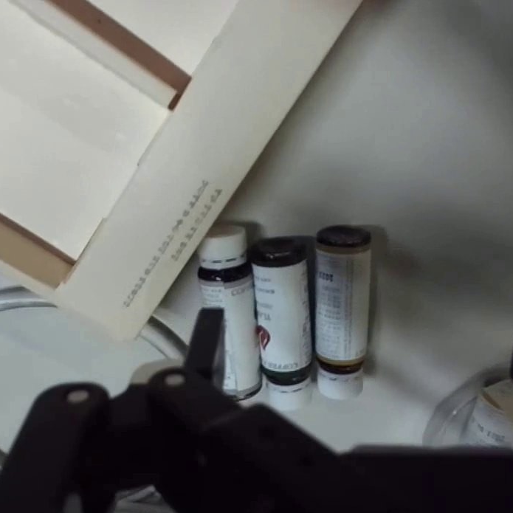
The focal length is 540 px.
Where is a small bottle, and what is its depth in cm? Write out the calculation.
Pixel: (277, 253)
Opposite edges: (259, 325), (310, 322)
Size in pixels = √((310 - 259)² + (325 - 322)²) = 51 px
Physical size ≈ 2.3 cm
Distance from the camera = focal length · physical size / size in pixels = 540 · 2.3 / 51 = 24.4 cm
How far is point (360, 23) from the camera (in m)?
0.22
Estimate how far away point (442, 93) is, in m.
0.23
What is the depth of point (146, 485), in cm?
11.6
